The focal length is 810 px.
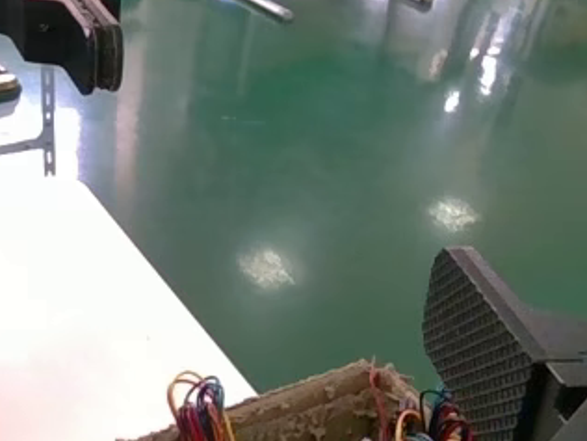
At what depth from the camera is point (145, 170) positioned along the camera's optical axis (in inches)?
95.28

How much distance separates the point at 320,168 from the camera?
2555 millimetres

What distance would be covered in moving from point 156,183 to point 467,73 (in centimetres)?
147.1

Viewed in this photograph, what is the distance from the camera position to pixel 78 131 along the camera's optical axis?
257.7cm

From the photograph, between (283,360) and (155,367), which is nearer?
(155,367)

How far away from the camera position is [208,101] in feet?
9.380

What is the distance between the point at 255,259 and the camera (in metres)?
2.128

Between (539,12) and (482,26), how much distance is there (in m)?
0.392

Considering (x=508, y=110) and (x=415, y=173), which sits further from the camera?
(x=508, y=110)

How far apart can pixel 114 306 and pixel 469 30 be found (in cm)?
308.5

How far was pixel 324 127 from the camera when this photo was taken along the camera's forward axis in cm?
277.6

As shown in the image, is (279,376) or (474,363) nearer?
(474,363)

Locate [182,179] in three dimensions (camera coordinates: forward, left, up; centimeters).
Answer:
(240.4, 33.3, 12.2)

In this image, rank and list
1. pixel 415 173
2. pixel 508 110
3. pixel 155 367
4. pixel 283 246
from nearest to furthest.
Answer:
pixel 155 367
pixel 283 246
pixel 415 173
pixel 508 110

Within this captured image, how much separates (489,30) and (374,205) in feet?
5.364

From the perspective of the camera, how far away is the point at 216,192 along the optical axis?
2.374m

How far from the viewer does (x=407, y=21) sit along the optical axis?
3.719 metres

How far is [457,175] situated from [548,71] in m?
1.004

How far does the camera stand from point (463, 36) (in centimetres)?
364.3

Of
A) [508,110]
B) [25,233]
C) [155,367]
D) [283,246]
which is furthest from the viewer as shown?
[508,110]

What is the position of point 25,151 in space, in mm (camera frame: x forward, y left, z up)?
(1727, 594, 154)

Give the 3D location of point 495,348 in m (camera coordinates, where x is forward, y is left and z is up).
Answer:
(0.131, -0.029, -0.019)

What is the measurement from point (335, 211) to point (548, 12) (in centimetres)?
213.2
